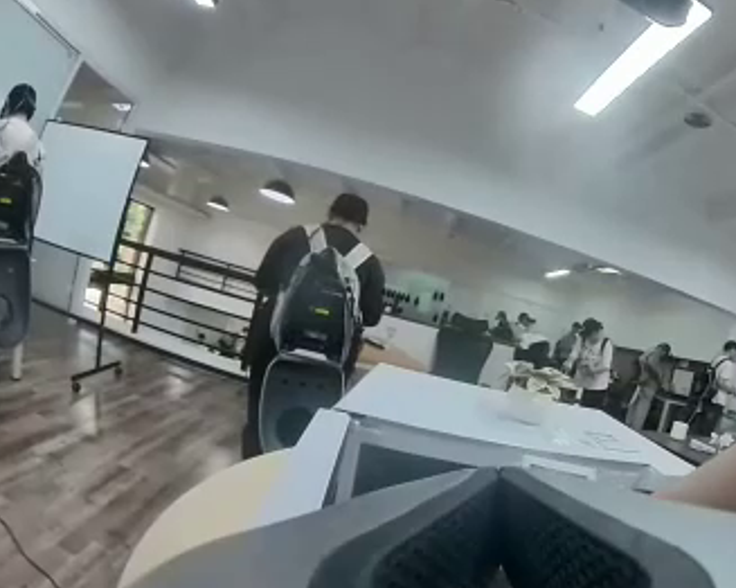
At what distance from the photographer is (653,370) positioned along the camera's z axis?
3873 mm

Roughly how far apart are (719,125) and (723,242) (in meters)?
2.202

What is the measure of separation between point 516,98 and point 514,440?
3.927 meters

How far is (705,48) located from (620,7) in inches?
31.09

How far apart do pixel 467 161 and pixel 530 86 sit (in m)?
1.049

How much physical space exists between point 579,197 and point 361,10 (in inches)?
122.44

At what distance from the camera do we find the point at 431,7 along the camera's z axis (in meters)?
2.666

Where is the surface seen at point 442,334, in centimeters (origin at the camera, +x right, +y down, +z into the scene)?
(67.1, 38.0, 312.1)

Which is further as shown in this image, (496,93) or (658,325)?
(658,325)

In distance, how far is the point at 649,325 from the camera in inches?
177.19

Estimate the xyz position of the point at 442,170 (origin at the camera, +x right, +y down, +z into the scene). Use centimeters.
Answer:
(72.0, -131.5, 344.8)

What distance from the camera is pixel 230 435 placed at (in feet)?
8.078

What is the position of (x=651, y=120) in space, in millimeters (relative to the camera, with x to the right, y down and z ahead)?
(2691, -1867, 2412)

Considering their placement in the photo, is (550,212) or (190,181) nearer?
(550,212)

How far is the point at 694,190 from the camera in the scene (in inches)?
111.63

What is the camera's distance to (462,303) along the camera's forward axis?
6.006m

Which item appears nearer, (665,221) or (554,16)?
(554,16)

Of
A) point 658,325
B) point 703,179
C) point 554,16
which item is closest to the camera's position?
point 554,16

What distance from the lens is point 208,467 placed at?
78.56 inches

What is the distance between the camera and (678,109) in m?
2.097

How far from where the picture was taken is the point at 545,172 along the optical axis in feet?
10.941

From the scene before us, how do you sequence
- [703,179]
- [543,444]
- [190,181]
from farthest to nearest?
[190,181] → [703,179] → [543,444]

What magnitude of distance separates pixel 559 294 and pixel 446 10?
491.2cm
